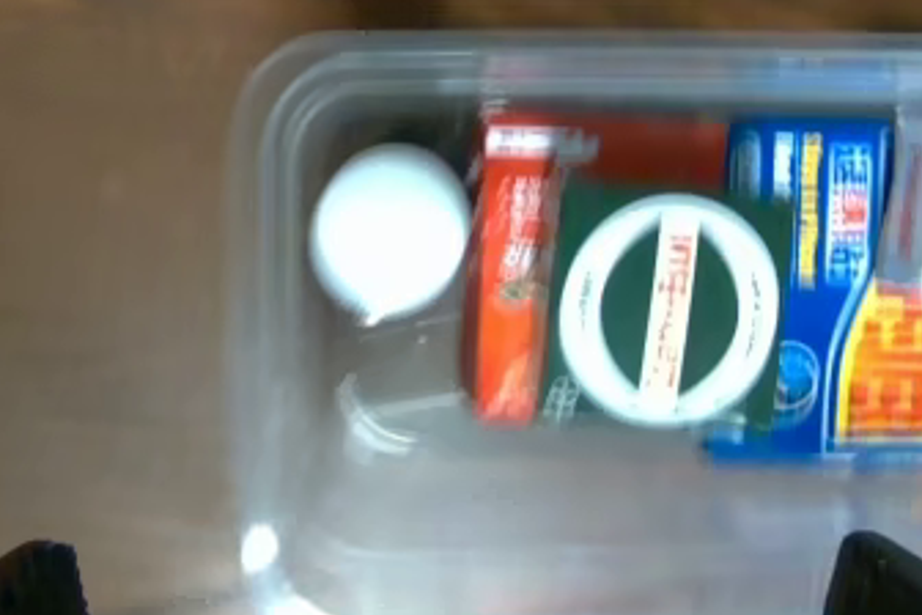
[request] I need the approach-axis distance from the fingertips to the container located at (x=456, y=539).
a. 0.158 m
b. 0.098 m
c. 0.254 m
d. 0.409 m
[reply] a
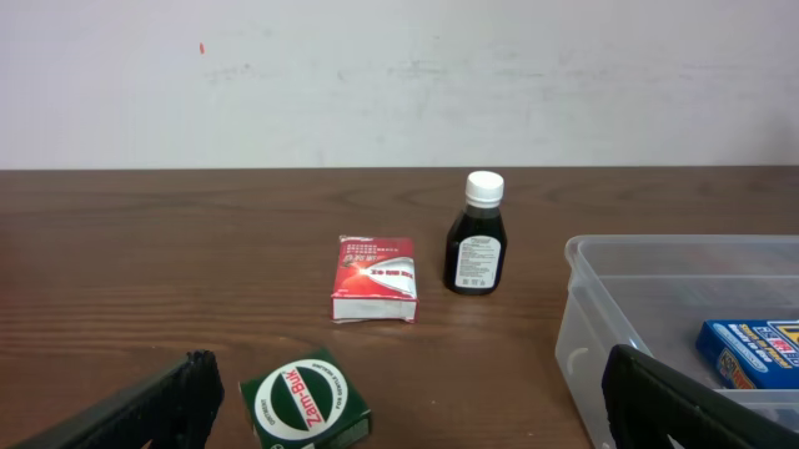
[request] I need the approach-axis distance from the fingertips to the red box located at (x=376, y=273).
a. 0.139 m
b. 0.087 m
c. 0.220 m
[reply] c
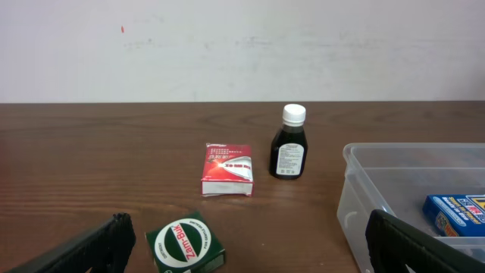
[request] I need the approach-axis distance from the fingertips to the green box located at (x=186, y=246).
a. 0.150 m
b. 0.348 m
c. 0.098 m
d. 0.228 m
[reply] c
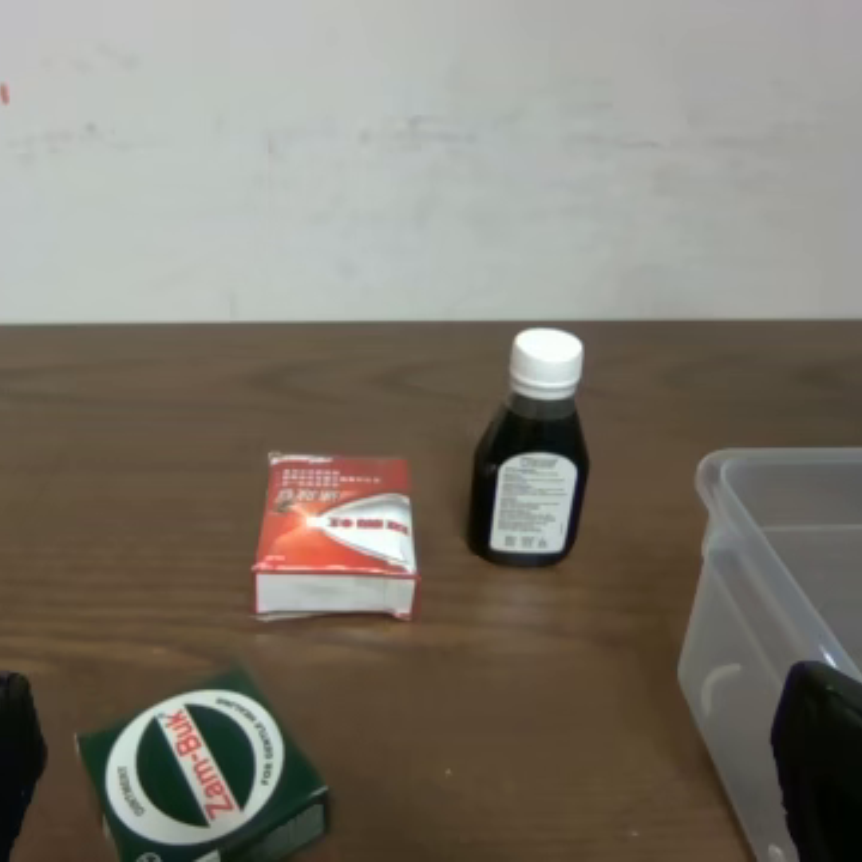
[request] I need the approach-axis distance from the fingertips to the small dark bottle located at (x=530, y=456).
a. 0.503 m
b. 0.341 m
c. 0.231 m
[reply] c
